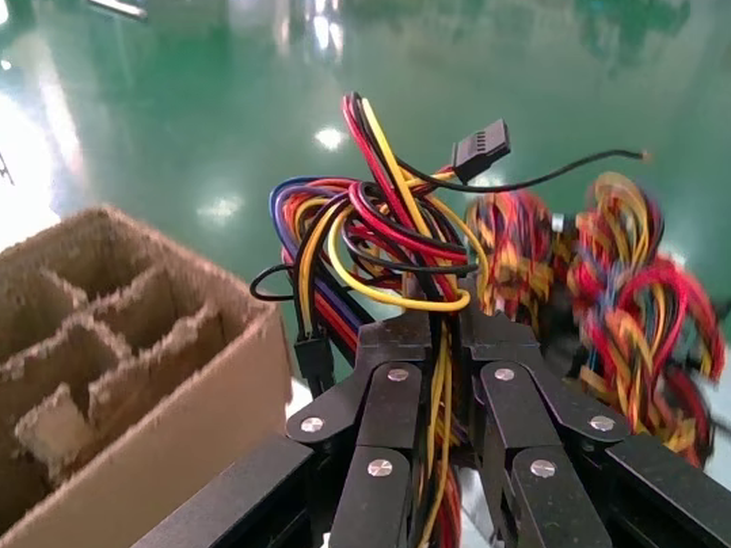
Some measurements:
the spot at column 183, row 103 camera range (meters):
2.9
sensor-to-spot at column 60, row 82 distance (meters):
3.0
camera depth of the spot at column 3, row 92 (meters):
2.9
camera-to-spot at column 98, row 437 distance (meters):
0.5
camera range to the spot at column 210, row 126 (meters):
2.8
range the spot at column 210, row 126 to the spot at column 98, row 437 (meters):
2.4
further back: the spot at column 238, row 103 or the spot at column 168, row 474:
spot at column 238, row 103
